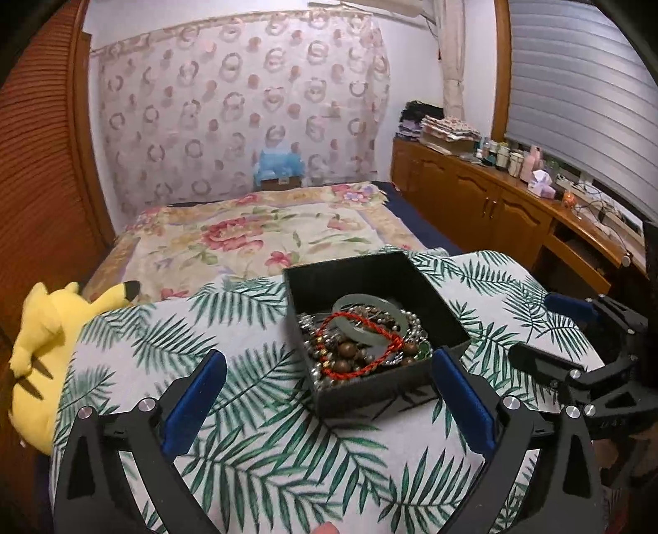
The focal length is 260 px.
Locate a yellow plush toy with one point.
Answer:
(44, 328)

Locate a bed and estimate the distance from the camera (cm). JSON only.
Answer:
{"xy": [255, 240], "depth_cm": 94.3}

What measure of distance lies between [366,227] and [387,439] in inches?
36.84

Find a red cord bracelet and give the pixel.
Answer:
[362,366]

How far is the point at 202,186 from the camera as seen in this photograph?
1.754 meters

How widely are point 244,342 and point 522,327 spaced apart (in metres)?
0.326

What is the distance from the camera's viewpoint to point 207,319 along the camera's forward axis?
25.4 centimetres

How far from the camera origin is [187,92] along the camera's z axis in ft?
4.272

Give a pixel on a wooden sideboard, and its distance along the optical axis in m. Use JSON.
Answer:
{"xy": [515, 221], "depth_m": 1.036}

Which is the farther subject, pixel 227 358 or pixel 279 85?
pixel 279 85

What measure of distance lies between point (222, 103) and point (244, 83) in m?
0.220

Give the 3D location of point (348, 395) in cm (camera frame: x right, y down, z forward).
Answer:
(1.3, 8.5, 15.5)

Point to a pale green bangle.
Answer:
[350,300]

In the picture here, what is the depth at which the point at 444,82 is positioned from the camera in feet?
4.923

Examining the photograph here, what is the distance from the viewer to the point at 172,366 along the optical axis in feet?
0.662

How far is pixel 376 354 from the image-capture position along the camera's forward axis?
20.2 centimetres

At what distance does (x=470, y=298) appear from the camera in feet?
0.947

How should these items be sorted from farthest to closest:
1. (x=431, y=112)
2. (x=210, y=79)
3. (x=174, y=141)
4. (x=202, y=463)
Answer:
(x=431, y=112)
(x=174, y=141)
(x=210, y=79)
(x=202, y=463)

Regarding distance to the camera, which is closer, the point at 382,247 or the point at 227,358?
the point at 227,358

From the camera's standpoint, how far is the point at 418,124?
1686 mm

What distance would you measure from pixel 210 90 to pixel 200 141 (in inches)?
15.98

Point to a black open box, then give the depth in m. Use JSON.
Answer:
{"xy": [450, 324], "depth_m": 0.197}

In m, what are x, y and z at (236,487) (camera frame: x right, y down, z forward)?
(-0.068, 0.159, 0.123)
